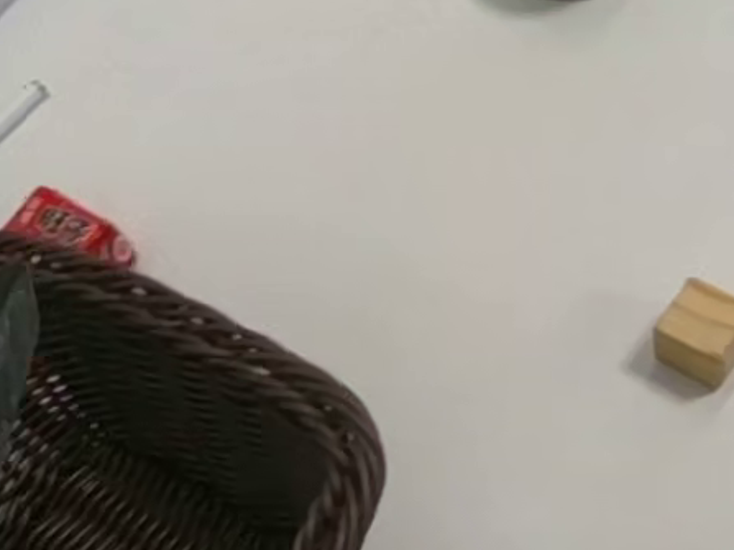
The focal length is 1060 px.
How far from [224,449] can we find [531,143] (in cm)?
18.6

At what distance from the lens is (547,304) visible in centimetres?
40.9

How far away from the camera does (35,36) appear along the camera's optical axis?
56.3cm

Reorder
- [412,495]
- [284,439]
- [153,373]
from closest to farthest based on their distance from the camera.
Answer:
[284,439]
[153,373]
[412,495]

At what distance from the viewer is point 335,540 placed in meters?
0.277

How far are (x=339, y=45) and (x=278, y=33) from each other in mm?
34

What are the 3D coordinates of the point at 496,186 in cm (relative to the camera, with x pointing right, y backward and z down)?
(5.3, -44.1, -3.6)

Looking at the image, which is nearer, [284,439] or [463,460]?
[284,439]

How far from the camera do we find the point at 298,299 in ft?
1.440

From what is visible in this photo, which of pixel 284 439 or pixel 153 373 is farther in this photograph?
pixel 153 373

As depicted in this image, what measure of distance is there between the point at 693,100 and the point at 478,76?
0.302ft

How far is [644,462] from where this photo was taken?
1.216 ft

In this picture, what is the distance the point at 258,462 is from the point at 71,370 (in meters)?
0.093

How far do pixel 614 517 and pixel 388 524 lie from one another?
0.263 feet

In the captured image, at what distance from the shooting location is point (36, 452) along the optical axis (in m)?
0.408

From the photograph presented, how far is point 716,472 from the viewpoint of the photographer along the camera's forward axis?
1.192 ft

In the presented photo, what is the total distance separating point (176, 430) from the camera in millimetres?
374

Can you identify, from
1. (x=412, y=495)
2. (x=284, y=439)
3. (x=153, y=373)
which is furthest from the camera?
(x=412, y=495)

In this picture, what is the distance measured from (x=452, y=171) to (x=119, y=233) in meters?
0.146

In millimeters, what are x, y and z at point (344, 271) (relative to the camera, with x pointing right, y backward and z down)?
(-10, -440, -1)

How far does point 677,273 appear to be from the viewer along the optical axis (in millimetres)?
402

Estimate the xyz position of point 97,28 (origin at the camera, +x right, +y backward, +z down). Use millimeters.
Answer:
(-141, -554, -128)
